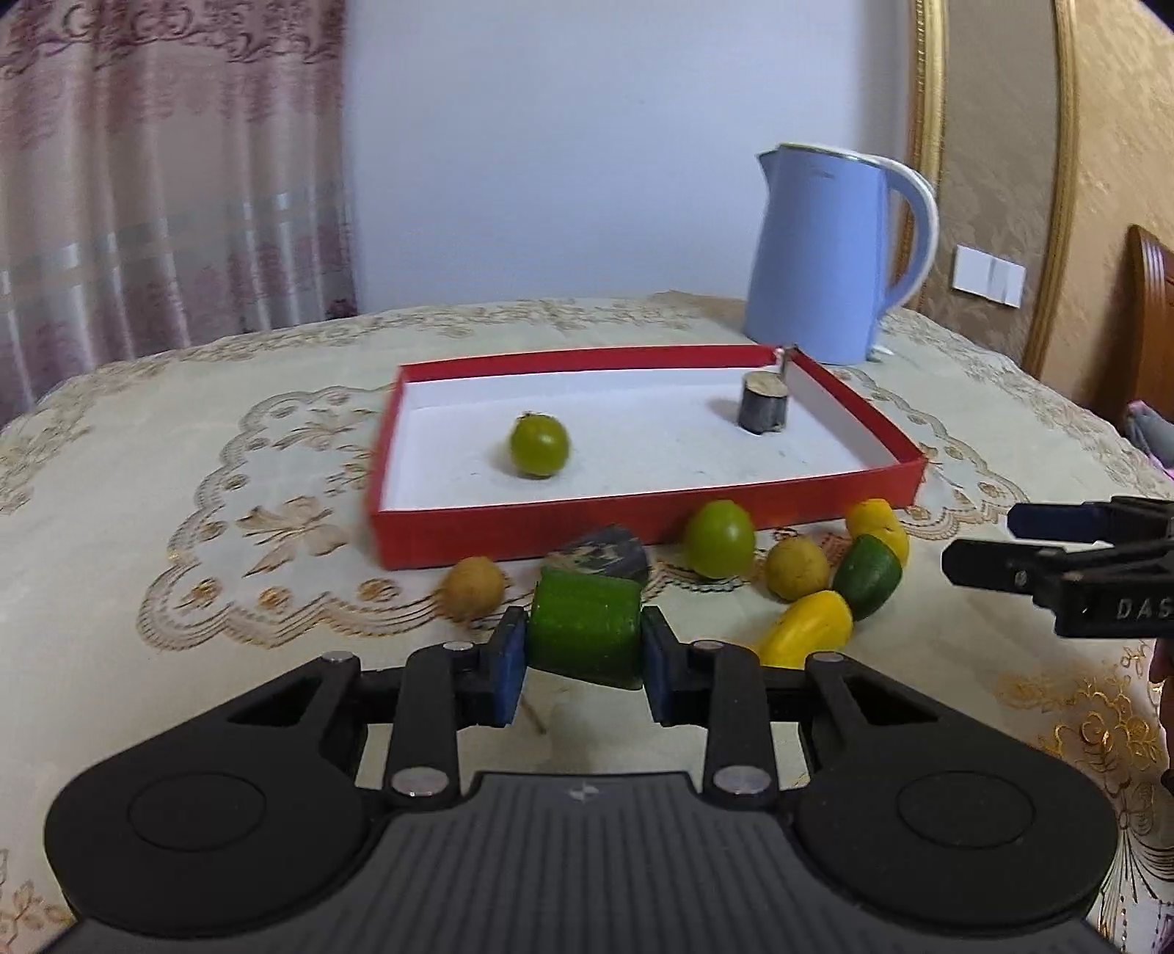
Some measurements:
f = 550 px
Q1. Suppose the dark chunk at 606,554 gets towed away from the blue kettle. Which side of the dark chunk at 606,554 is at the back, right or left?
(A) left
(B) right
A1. (B)

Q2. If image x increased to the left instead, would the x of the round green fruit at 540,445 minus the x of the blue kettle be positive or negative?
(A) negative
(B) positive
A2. (B)

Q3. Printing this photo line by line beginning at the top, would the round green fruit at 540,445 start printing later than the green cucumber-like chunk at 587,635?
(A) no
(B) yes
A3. (A)

